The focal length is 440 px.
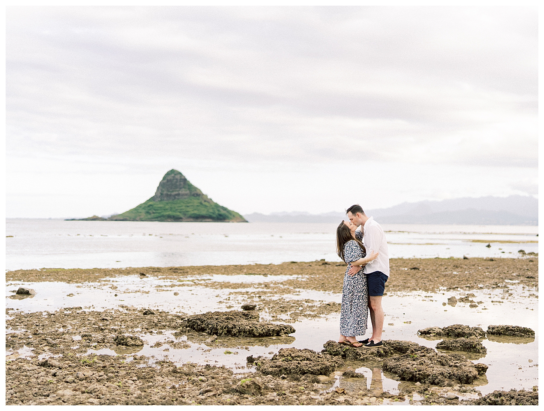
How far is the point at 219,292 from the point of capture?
1641 cm

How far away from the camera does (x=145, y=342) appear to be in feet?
28.5

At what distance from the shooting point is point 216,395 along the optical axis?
5742 mm

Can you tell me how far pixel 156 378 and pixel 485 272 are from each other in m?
20.0

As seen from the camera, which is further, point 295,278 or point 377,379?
point 295,278

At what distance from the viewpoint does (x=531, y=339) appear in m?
9.09

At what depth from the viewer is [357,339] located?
30.6ft

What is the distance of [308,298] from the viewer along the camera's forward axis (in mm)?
14688

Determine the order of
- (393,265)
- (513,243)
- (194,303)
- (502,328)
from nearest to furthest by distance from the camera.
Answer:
(502,328)
(194,303)
(393,265)
(513,243)

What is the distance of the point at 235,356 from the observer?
782 cm

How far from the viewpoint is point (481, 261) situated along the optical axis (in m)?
29.0

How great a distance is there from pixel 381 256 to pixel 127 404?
5.09 m

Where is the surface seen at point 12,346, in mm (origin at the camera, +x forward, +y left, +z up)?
(8148, 4815, -2615)

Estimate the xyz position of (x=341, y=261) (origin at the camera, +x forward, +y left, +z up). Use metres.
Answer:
(30.62, -4.82, -3.87)

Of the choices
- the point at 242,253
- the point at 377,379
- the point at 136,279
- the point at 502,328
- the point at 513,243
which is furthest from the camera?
the point at 513,243

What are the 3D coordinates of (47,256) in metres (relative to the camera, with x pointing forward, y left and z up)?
(33.34, 17.03, -3.87)

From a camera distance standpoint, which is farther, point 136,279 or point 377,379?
point 136,279

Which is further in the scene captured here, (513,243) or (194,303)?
(513,243)

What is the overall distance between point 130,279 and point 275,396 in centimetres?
1574

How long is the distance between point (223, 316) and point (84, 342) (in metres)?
3.06

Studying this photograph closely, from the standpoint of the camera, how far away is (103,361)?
7.29 m

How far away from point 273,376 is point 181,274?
53.8 ft

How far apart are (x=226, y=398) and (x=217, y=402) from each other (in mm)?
161
